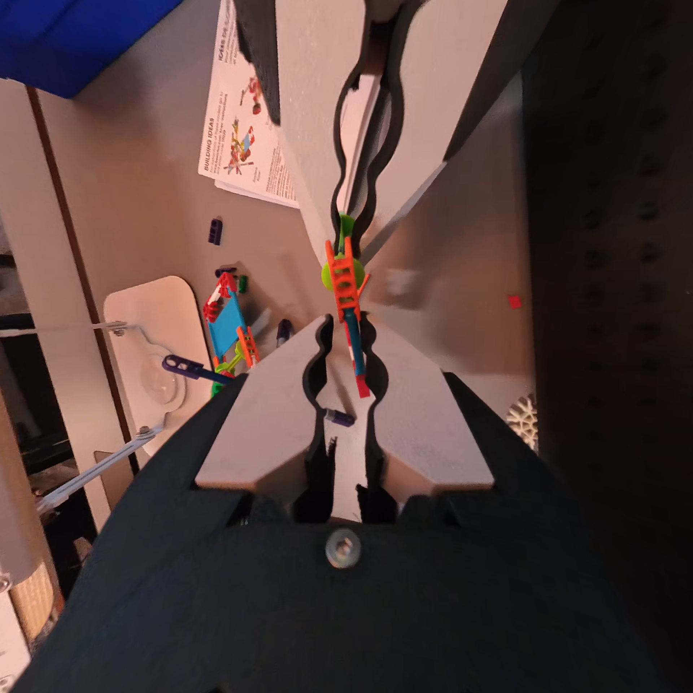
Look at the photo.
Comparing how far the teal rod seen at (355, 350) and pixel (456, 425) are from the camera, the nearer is pixel (456, 425).
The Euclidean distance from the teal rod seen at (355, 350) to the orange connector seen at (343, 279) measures 3.5 cm.
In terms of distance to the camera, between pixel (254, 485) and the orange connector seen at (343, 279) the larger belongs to the orange connector seen at (343, 279).
